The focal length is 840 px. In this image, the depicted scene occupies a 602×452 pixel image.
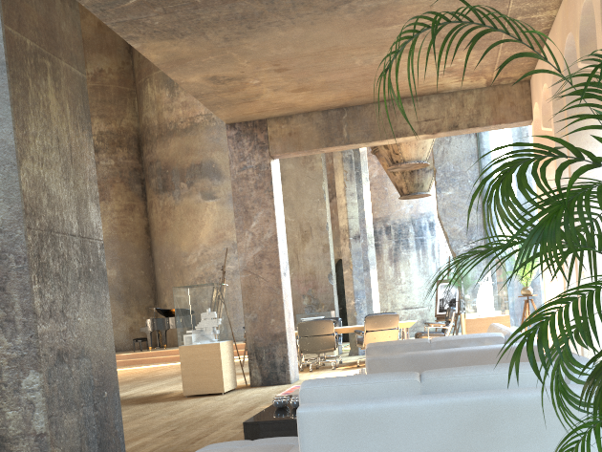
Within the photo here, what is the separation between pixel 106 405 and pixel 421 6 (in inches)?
204

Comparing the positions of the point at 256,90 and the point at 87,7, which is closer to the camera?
the point at 87,7

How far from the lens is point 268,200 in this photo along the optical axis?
12407 mm

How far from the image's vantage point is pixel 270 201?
488 inches

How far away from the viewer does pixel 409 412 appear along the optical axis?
3.35m

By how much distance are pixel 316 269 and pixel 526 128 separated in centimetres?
1172

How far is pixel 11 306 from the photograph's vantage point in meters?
4.69

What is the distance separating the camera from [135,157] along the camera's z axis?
28586mm

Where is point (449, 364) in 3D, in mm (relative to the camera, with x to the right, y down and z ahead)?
(1167, 1080, 6544)

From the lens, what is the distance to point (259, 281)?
40.4 feet

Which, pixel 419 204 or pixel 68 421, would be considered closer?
pixel 68 421

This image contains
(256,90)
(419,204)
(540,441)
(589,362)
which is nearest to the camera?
(589,362)

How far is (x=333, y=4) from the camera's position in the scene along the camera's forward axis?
8.31m

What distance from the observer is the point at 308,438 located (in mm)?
3412

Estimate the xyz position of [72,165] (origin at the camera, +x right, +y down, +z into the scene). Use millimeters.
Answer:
(-1468, -381, 5478)

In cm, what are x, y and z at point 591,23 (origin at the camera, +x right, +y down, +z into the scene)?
(259, -178, 804)

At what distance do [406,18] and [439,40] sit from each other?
0.94 meters

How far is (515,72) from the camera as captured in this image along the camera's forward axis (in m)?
11.4

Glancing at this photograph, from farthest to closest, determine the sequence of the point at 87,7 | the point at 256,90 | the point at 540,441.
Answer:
the point at 256,90
the point at 87,7
the point at 540,441

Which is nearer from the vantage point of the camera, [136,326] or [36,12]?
[36,12]

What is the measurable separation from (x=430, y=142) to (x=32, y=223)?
12.6 metres

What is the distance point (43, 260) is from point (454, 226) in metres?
14.3

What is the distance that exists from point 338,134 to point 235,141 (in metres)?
1.51
